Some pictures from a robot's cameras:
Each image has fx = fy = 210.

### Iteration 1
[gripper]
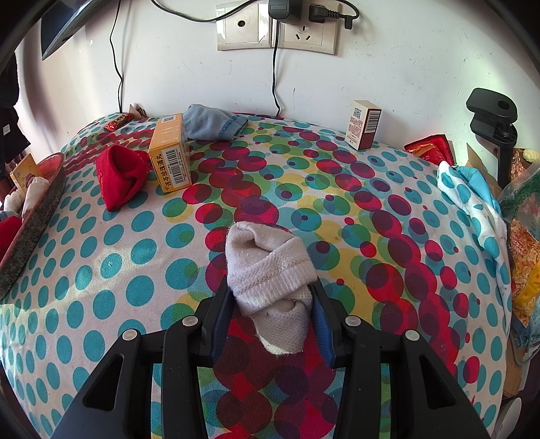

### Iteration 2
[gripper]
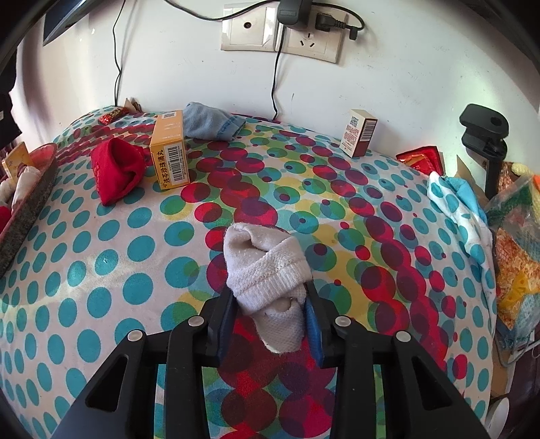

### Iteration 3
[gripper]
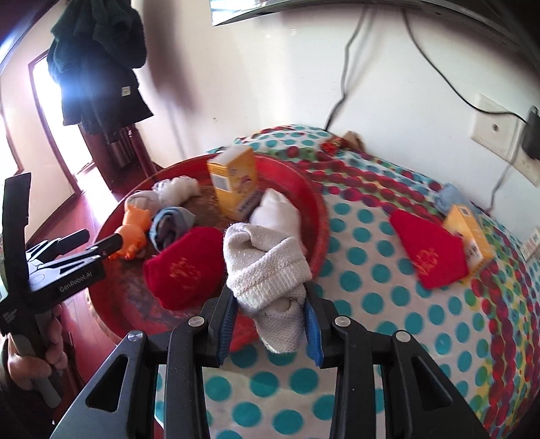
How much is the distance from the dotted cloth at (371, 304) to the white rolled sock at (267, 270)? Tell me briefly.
Approximately 6in.
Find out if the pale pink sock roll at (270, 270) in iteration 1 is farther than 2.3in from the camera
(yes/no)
yes
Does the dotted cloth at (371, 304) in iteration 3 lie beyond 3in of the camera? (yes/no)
yes
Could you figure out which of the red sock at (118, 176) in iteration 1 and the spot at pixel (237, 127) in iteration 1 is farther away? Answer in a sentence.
The spot at pixel (237, 127) in iteration 1 is the more distant one.
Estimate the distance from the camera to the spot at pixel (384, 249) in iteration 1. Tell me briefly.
Somewhere near 6in.
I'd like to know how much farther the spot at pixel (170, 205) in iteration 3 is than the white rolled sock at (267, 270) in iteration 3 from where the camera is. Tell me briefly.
Around 7in, I think.
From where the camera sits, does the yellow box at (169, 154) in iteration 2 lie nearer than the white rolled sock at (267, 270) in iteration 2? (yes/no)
no
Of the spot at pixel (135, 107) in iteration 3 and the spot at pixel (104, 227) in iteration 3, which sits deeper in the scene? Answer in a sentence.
That's the spot at pixel (135, 107) in iteration 3.
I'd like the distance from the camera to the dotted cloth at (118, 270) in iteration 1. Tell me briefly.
Close to 5in.
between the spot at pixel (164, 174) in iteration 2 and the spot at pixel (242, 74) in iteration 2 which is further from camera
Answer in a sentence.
The spot at pixel (242, 74) in iteration 2, it's more distant.
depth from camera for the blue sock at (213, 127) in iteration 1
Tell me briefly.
Maybe 9in.
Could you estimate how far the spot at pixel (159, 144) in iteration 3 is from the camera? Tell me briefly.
About 50in from the camera.
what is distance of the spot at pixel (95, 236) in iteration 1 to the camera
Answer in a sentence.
That's 6in.
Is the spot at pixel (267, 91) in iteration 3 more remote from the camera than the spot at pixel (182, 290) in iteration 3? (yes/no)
yes
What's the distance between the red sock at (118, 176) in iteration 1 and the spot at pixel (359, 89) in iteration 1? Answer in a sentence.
It's about 12in.
